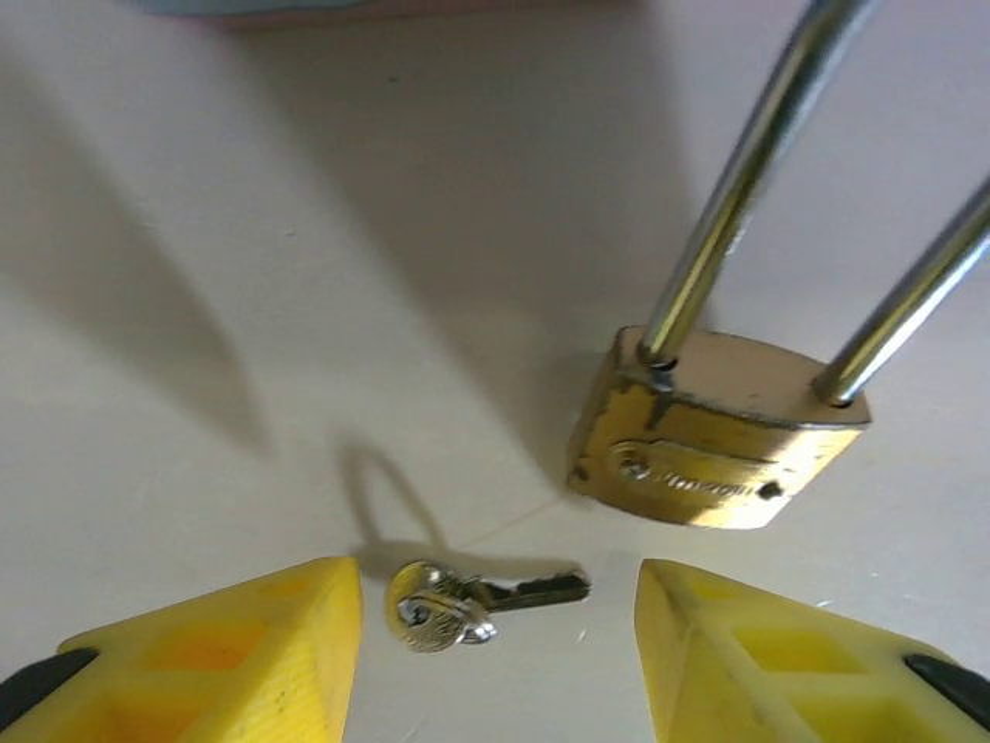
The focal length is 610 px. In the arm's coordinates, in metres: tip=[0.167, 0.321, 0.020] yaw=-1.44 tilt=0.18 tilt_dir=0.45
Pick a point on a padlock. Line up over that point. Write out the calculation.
Padlock: at (718, 449)
Going straight down, the gripper lands at: (502, 563)
Offset right in the image ≈ 0.025 m
Offset up in the image ≈ 0.030 m
Image right, in the arm's axes = (cos(yaw), sin(yaw)) = (cos(-1.44), sin(-1.44)) = (0.130, -0.991)
Image up, in the arm's axes = (-sin(yaw), cos(yaw)) = (0.991, 0.130)
Move = offset right * image right + offset up * image up = 0.025 * (0.130, -0.991) + 0.030 * (0.991, 0.130) = (0.033, -0.021) m
New position = tip + move = (0.167, 0.321) + (0.033, -0.021) = (0.200, 0.300) m
Distance to move = sqrt(0.033^2 + (-0.021)^2) = 0.039 m
Lined up already (within 0.02 m)? 0.039 >= 0.02, so no
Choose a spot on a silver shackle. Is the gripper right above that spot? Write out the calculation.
Silver shackle: at (743, 202)
Going straight down, the gripper lands at: (502, 563)
Offset right in the image ≈ 0.022 m
Offset up in the image ≈ 0.059 m
Image right, in the arm's axes = (cos(yaw), sin(yaw)) = (cos(-1.44), sin(-1.44)) = (0.130, -0.991)
Image up, in the arm's axes = (-sin(yaw), cos(yaw)) = (0.991, 0.130)
Move = offset right * image right + offset up * image up = 0.022 * (0.130, -0.991) + 0.059 * (0.991, 0.130) = (0.061, -0.014) m
New position = tip + move = (0.167, 0.321) + (0.061, -0.014) = (0.228, 0.307) m
Distance to move = sqrt(0.061^2 + (-0.014)^2) = 0.063 m
Lined up (within 0.02 m)? 0.063 >= 0.02, so no
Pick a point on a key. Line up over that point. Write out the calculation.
Key: at (466, 596)
Going straight down, the gripper lands at: (502, 563)
Offset right in the image ≈ -0.006 m
Offset up in the image ≈ -0.006 m
Image right, in the arm's axes = (cos(yaw), sin(yaw)) = (cos(-1.44), sin(-1.44)) = (0.130, -0.991)
Image up, in the arm's axes = (-sin(yaw), cos(yaw)) = (0.991, 0.130)
Move = offset right * image right + offset up * image up = -0.006 * (0.130, -0.991) + (-0.006) * (0.991, 0.130) = (-0.007, 0.005) m
New position = tip + move = (0.167, 0.321) + (-0.007, 0.005) = (0.160, 0.326) m
Distance to move = sqrt((-0.007)^2 + 0.005^2) = 0.009 m
Lined up already (within 0.02 m)? 0.009 < 0.02, so yes
